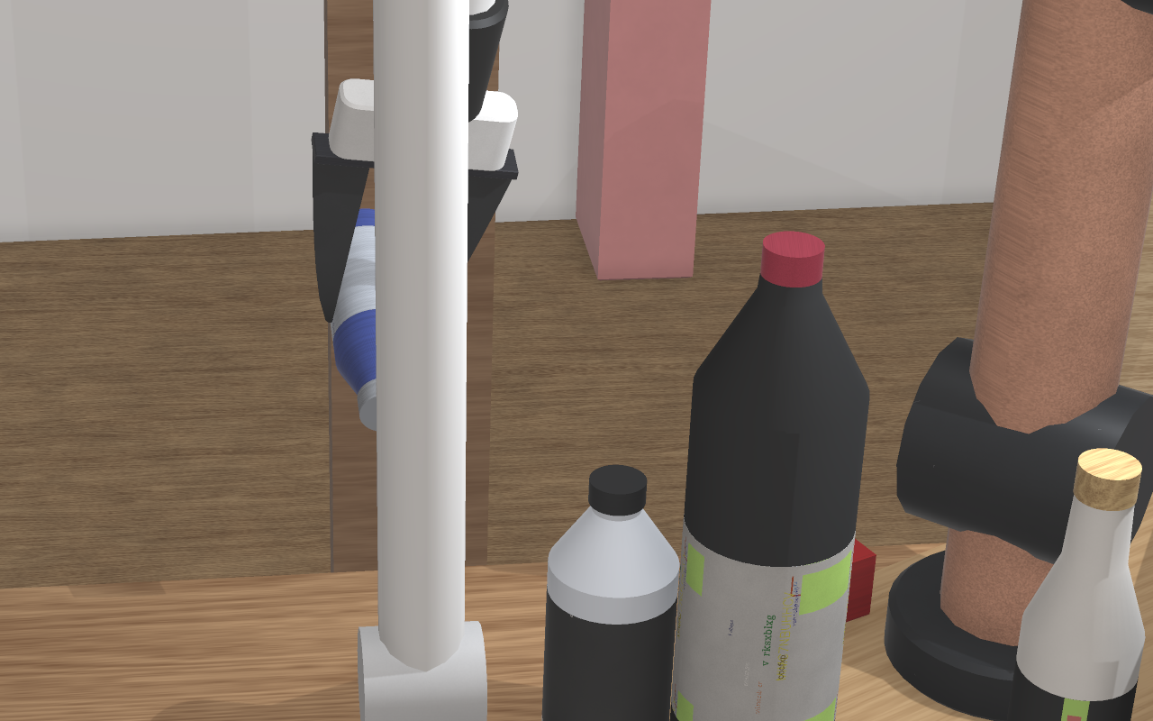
Which is farther away in this picture, pixel (x=807, y=639) or pixel (x=890, y=464)?
[A] pixel (x=807, y=639)
[B] pixel (x=890, y=464)
B

distance camera the bottle at (x=611, y=609)
[A] 1.24 meters
[B] 0.69 meters
A

From this vantage point, how far off is pixel (x=785, y=707)?
[A] 1.24 meters
[B] 2.37 meters
A

Camera distance of pixel (x=834, y=679)?
[A] 1.26 meters
[B] 2.18 meters
[C] 3.78 meters
[D] 6.57 meters
A

